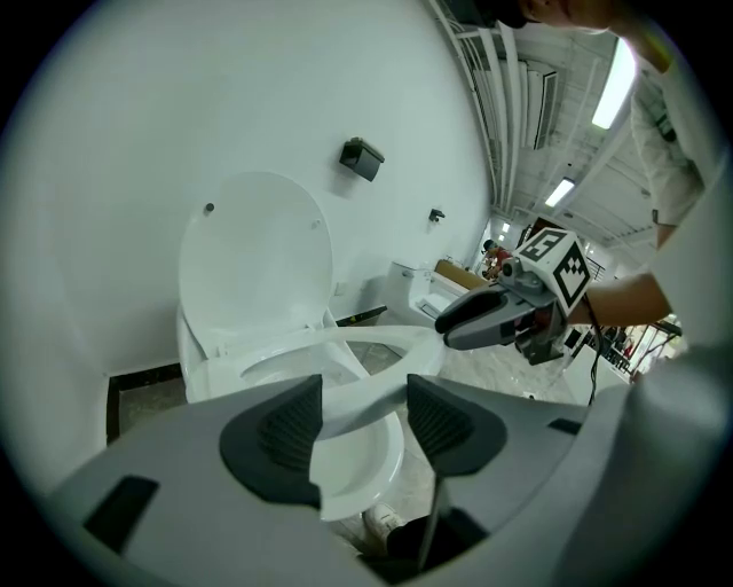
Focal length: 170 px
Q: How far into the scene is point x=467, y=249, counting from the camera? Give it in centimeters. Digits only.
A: 330.1
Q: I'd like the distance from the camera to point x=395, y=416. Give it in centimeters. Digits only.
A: 34.1
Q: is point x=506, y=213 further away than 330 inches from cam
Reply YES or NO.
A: NO
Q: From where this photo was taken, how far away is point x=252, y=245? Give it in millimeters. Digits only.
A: 333
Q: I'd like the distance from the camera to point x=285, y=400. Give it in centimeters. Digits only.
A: 6.1
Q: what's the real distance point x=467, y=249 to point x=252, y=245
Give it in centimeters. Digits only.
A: 395.5
